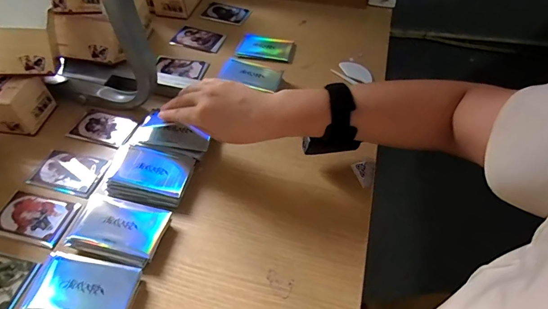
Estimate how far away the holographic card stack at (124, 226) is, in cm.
41.3
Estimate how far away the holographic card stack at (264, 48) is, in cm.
63.8
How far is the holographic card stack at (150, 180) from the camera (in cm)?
45.6
